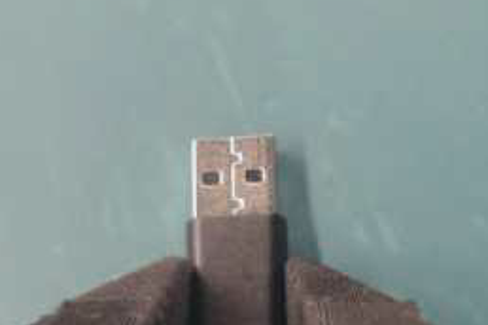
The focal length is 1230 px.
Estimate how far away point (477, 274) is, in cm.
14.6
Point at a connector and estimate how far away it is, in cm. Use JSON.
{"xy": [239, 229], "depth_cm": 14.4}
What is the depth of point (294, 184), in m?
0.151
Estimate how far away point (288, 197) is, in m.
0.151
